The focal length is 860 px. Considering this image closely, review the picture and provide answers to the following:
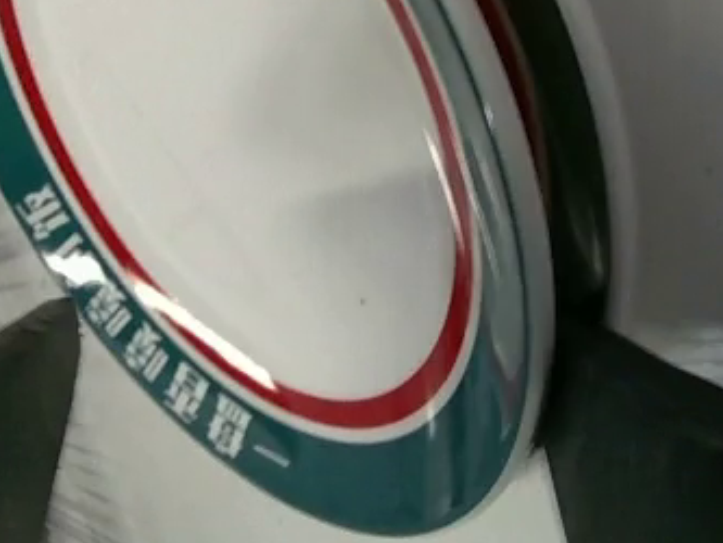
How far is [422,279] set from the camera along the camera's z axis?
0.17m

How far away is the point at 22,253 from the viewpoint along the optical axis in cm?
43.7

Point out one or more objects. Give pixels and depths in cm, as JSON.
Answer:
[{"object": "teal plate", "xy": [235, 94], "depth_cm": 19.3}]

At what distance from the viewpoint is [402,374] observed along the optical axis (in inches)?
7.04

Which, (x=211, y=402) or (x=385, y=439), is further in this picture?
(x=211, y=402)

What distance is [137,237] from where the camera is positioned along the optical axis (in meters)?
0.24

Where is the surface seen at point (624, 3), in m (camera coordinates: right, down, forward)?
(0.043, -0.044, 0.138)

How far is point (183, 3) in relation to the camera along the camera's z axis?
0.606ft

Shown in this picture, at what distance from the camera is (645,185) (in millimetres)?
148

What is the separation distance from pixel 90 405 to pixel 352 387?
282mm

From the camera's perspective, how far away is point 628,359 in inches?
4.45

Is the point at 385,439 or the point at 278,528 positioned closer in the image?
the point at 385,439

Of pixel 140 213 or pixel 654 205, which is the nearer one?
pixel 654 205

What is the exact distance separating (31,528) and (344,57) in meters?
0.10

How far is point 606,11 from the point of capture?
141 mm

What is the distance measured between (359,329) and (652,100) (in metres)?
0.08

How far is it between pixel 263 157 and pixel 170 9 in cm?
4.0

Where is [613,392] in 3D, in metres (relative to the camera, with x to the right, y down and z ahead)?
(0.031, 0.015, 0.110)
